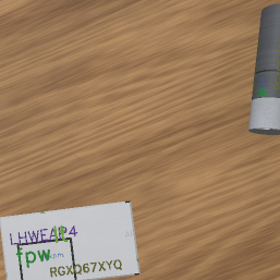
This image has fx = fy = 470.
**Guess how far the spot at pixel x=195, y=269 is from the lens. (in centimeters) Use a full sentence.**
The depth of the spot at pixel x=195, y=269 is 27.9 cm.

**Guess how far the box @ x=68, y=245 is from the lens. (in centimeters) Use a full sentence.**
The depth of the box @ x=68, y=245 is 20.9 cm.

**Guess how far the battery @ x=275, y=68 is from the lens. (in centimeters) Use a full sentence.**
The depth of the battery @ x=275, y=68 is 27.5 cm.

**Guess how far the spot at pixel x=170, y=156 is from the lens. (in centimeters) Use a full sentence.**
The depth of the spot at pixel x=170, y=156 is 28.7 cm.

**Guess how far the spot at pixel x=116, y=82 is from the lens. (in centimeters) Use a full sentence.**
The depth of the spot at pixel x=116, y=82 is 29.2 cm.

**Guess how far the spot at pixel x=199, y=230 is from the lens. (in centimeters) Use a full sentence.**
The depth of the spot at pixel x=199, y=230 is 28.2 cm.

